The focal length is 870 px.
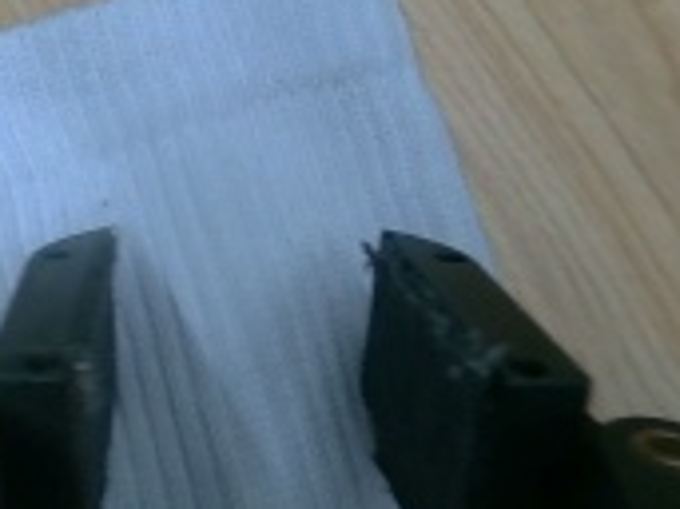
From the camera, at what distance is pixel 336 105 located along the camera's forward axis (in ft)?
0.41

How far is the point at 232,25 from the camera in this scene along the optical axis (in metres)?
0.12

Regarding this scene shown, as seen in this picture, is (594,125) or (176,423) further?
(594,125)

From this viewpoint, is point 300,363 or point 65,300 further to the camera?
point 300,363

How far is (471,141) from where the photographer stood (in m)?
0.13

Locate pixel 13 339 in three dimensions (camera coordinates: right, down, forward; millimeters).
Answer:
(-28, 8, 72)

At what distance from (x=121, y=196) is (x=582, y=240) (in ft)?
0.21

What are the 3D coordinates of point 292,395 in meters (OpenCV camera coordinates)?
(-0.006, 0.018, 0.112)

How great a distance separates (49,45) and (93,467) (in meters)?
0.07

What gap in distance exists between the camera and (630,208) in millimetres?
130

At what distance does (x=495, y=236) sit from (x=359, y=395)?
0.097 feet

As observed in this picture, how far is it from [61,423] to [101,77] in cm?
6.4

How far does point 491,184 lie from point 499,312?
4.9 cm

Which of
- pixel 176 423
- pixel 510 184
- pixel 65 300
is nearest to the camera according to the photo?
pixel 65 300

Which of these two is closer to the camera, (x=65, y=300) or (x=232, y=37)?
(x=65, y=300)

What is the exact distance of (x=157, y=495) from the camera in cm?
10.4

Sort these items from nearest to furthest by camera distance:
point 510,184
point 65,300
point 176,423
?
point 65,300 → point 176,423 → point 510,184

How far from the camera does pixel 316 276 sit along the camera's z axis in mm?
117

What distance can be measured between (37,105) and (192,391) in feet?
0.15

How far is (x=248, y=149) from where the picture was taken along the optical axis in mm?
121

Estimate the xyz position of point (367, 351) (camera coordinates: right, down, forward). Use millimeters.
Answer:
(3, 11, 103)

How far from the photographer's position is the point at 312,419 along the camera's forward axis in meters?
0.11

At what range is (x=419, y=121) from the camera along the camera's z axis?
0.13m
